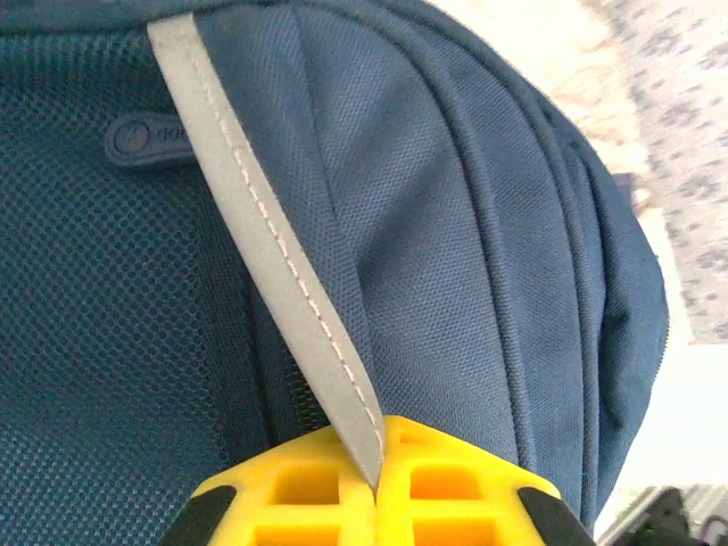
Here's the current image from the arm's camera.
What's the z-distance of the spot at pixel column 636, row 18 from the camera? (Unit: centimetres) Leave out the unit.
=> 70.5
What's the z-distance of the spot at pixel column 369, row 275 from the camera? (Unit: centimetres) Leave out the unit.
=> 10.0
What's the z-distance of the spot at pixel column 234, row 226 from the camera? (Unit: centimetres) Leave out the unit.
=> 6.8
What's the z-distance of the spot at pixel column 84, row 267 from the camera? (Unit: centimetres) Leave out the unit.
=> 8.9
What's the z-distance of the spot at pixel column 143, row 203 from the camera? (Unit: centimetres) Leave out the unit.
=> 9.0
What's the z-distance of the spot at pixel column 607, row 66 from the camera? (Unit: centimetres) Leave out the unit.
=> 65.1
